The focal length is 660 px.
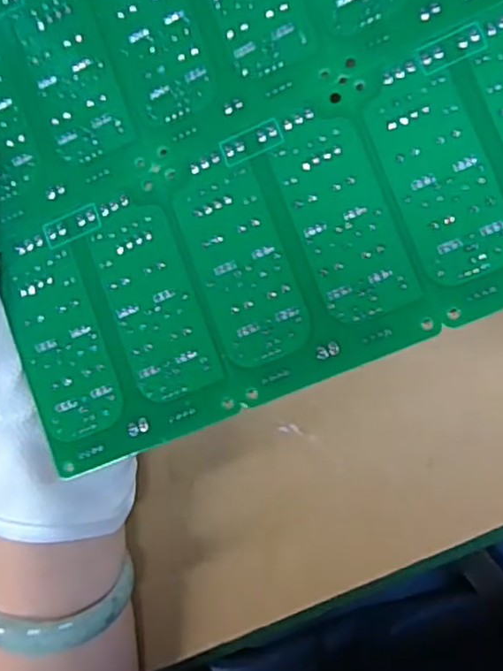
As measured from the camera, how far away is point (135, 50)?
0.779ft

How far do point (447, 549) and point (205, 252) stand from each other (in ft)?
0.674

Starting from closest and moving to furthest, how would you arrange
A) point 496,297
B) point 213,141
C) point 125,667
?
1. point 496,297
2. point 213,141
3. point 125,667

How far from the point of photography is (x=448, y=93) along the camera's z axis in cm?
20.4

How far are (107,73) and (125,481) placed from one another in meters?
0.163

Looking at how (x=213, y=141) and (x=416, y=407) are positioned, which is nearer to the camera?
(x=213, y=141)

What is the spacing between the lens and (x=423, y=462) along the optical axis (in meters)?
0.321

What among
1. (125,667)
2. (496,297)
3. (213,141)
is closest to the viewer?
(496,297)

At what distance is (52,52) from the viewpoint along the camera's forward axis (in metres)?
0.248

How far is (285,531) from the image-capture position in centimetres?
33.0

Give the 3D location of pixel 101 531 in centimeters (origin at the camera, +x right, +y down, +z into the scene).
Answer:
(-6.1, 8.1, 27.9)

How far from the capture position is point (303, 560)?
331 mm

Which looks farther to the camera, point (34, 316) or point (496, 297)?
point (34, 316)

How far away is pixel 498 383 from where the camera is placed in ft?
1.042

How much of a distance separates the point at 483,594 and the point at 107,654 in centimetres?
25.2

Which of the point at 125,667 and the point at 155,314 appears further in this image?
the point at 125,667

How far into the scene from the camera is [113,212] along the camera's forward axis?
9.35 inches

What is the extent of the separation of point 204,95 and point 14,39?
0.255 feet

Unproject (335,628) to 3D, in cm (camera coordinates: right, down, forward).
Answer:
(5.9, 20.3, 45.3)

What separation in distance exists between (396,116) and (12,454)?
0.179m

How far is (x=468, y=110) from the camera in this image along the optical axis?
0.202m

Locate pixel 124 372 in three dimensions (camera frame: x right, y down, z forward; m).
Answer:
(-0.043, 0.013, 0.232)

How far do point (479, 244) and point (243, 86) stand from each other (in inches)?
3.79
